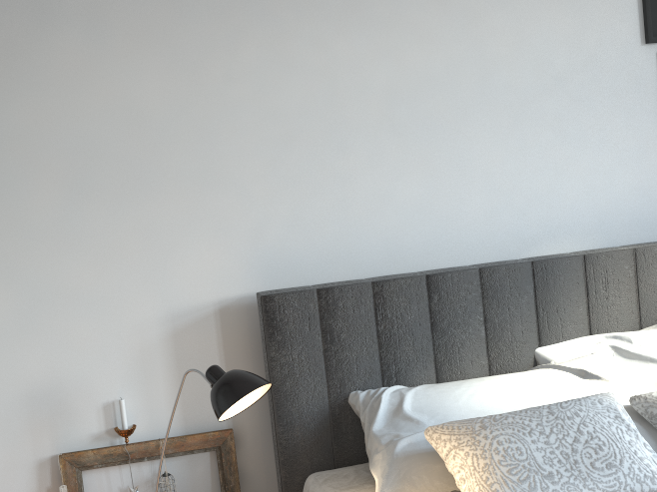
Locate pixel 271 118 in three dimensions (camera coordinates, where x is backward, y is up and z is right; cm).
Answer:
(-271, 39, -18)

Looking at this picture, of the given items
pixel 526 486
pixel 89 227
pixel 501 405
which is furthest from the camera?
pixel 89 227

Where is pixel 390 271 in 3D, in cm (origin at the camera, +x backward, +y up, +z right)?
(-282, -8, 20)

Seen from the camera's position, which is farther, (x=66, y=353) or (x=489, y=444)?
(x=66, y=353)

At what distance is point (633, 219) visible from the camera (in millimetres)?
2982

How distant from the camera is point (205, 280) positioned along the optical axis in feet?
8.85

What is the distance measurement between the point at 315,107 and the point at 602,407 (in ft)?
3.97

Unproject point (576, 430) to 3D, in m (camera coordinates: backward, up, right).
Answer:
(-2.14, -0.44, 0.59)

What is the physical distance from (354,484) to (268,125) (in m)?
1.09

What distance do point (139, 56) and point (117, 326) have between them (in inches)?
32.2

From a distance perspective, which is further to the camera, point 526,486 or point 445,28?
point 445,28

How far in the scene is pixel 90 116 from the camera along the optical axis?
260 centimetres

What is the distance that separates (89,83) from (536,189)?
145 cm

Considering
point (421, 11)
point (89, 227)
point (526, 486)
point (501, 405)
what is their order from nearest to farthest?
point (526, 486), point (501, 405), point (89, 227), point (421, 11)

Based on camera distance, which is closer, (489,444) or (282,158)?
(489,444)

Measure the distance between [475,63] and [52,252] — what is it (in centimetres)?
144

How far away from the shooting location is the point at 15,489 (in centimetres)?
261

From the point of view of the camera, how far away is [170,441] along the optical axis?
8.74ft

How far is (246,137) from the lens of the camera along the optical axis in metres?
2.70

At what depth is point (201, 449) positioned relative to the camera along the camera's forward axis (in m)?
2.69

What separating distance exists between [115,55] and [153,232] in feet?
1.77

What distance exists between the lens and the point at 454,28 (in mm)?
2823

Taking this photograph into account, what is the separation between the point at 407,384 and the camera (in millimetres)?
2674
